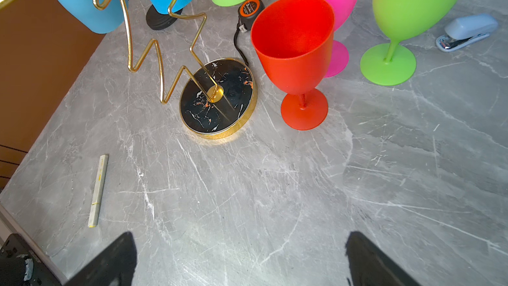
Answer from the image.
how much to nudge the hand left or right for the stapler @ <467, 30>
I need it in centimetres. 29.8 to the right
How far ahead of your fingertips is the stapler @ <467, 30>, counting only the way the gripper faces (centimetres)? 24.8
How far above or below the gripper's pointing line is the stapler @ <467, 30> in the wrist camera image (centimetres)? 5.7 up
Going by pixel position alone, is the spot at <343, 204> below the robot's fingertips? no
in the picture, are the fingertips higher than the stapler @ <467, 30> no
